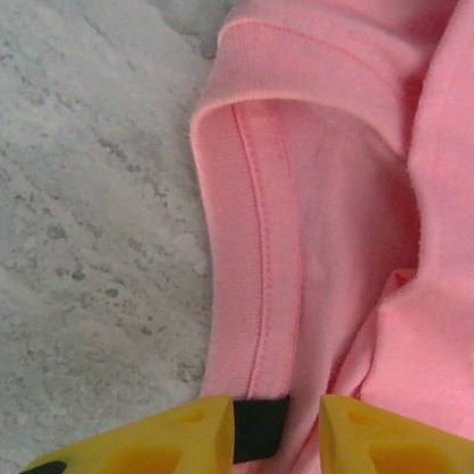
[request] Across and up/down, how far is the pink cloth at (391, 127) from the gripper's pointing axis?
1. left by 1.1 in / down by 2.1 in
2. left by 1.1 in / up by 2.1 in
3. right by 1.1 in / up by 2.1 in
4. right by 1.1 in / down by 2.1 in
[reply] 3.
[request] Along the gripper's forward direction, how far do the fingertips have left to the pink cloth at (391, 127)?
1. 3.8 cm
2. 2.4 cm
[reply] 1.
